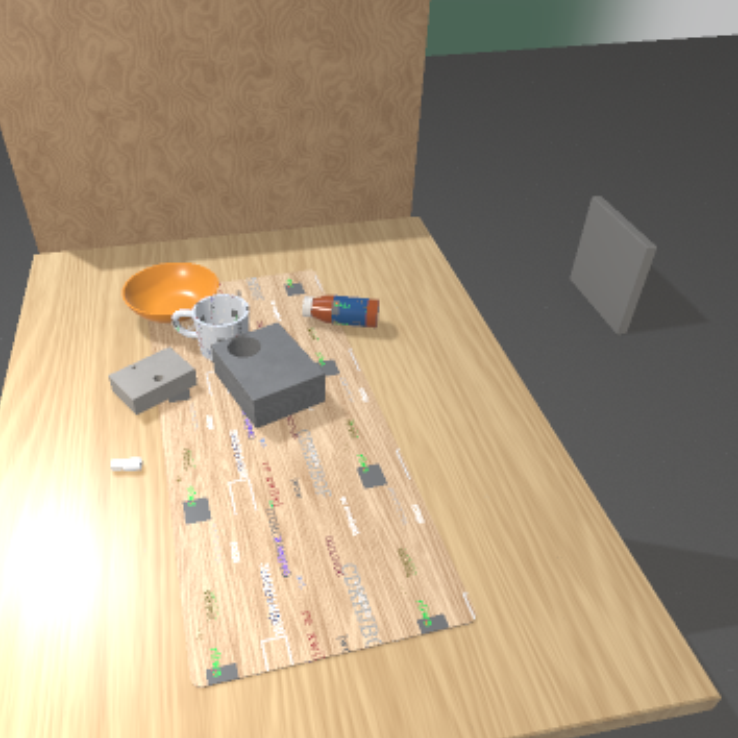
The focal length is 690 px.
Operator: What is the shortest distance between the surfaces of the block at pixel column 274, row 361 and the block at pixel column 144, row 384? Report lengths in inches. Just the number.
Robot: 1
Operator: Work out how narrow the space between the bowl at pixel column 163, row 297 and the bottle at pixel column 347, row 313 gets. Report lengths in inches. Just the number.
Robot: 5
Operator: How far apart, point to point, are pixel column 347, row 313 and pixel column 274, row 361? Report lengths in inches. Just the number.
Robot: 7
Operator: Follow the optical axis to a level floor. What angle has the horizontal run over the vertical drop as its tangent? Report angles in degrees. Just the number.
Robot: 51
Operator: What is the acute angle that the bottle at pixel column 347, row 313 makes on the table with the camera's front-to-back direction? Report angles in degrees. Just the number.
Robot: 85
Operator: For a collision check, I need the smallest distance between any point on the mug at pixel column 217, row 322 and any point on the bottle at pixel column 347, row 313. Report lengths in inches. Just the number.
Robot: 3
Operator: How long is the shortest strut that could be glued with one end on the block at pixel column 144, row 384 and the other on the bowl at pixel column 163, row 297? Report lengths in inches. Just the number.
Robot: 2
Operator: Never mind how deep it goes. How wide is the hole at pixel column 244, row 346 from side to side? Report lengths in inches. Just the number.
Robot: 2
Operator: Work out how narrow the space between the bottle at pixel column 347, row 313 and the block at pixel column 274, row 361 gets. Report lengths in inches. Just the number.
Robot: 3
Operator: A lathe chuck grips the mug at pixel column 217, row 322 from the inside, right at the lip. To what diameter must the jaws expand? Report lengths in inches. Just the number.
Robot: 3
